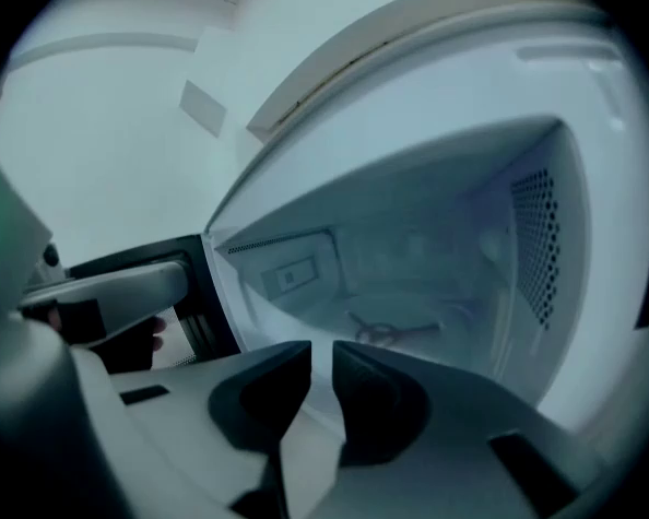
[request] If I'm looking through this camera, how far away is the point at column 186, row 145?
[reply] The point at column 186, row 145 sits about 425 millimeters away.
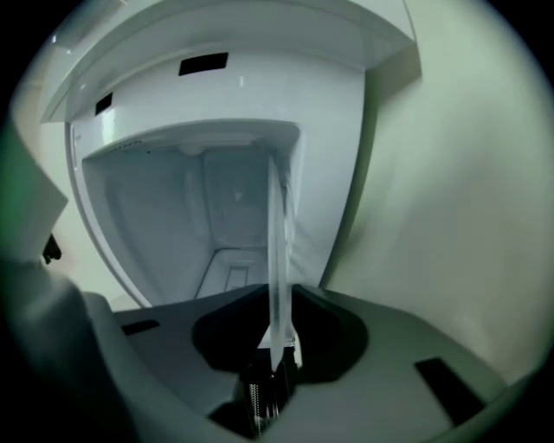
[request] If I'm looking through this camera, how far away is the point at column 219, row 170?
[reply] The point at column 219, row 170 sits about 254 millimeters away.
